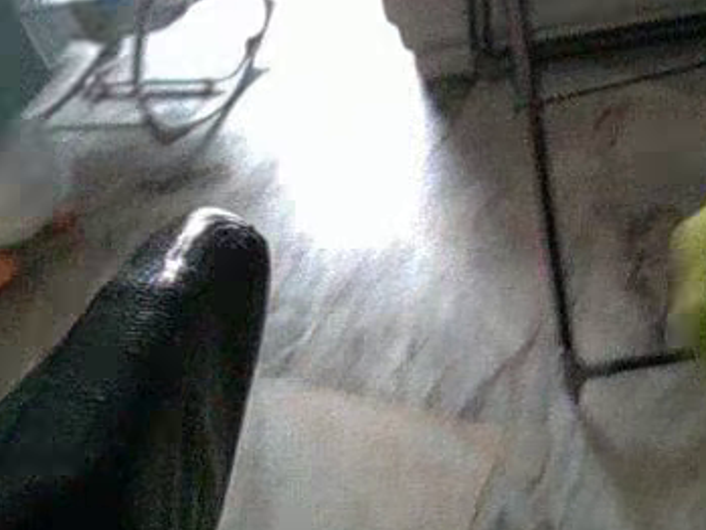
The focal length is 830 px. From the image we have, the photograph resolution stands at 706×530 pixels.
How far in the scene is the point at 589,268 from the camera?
3.369ft

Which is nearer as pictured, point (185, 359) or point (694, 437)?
point (185, 359)

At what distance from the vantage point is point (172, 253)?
0.283 feet

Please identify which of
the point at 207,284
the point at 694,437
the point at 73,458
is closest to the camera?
the point at 73,458

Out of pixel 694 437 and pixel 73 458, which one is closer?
pixel 73 458

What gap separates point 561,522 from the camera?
803mm

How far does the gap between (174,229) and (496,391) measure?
86.6 cm

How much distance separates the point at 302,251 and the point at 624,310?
17.83 inches

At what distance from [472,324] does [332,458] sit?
0.234 m

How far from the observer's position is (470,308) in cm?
102.7

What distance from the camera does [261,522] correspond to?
87.5cm

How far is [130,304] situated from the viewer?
0.253ft

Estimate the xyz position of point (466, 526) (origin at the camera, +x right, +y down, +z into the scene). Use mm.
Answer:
(113, 259, 825)

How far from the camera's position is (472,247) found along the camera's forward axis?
1.108 m

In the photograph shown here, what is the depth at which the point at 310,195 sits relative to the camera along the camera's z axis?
4.160 feet

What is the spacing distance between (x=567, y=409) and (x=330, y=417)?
0.867ft

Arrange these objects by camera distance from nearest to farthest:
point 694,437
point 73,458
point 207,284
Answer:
point 73,458 → point 207,284 → point 694,437

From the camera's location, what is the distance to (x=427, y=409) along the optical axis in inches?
36.60

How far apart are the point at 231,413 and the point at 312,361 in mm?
935

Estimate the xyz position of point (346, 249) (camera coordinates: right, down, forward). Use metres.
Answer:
(-0.007, -0.021, 1.160)

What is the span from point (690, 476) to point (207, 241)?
0.826 metres

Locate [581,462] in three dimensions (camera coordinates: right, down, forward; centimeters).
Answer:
(23.6, 20.4, 84.1)
